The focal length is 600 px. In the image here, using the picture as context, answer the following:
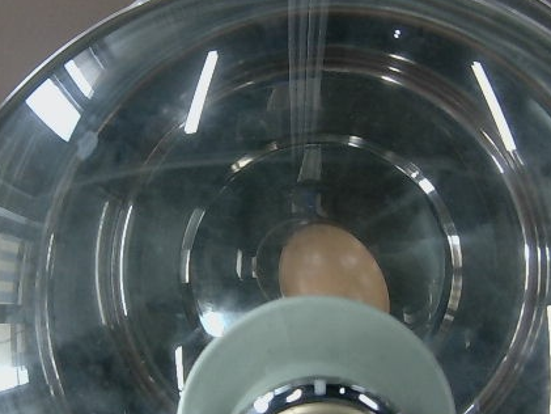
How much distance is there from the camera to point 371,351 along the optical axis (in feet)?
0.489

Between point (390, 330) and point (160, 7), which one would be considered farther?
point (160, 7)

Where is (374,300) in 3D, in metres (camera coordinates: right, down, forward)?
(0.044, 0.042, 0.269)

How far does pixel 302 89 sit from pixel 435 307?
0.373 ft

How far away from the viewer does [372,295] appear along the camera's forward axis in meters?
0.269

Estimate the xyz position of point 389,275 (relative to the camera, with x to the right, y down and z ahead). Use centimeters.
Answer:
(5.1, 3.1, 27.1)

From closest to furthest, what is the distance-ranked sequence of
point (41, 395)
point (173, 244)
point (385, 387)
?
point (385, 387), point (41, 395), point (173, 244)

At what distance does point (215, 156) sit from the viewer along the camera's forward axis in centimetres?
24.6

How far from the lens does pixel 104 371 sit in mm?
235

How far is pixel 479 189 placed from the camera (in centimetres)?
24.3

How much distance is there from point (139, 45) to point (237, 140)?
71 mm

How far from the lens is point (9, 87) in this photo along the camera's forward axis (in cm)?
32.9

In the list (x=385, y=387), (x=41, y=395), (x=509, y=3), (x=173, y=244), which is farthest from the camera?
(x=173, y=244)

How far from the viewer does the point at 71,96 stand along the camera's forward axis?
18.4cm

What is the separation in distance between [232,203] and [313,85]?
0.217 ft

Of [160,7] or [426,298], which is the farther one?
[426,298]

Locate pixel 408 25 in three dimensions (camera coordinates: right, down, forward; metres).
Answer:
(0.041, -0.055, 0.187)

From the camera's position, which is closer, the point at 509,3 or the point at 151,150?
the point at 509,3

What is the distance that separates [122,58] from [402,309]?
162 millimetres

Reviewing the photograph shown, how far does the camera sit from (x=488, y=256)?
25.0cm

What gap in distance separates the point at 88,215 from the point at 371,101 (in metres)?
0.114

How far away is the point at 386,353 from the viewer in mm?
150

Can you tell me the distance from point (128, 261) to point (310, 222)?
0.081 m
